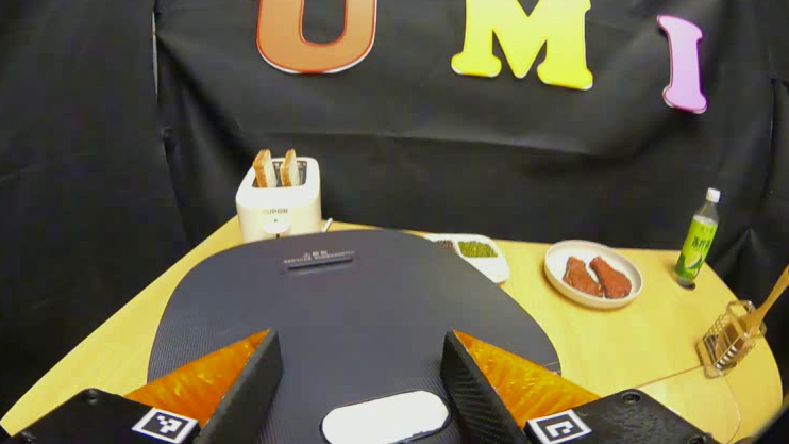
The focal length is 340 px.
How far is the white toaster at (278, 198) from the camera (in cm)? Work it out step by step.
True size ≈ 11.7 cm
Edge pixels: (237, 205), (319, 193)
Size in pixels = sqrt((319 - 237)^2 + (205 - 193)^2) = 83 px
Depth = focal length * true size / size in pixels = 340 * 11.7 / 83 = 47.9 cm
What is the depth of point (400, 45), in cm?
68.5
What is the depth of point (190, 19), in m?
0.64
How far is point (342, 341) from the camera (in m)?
0.15
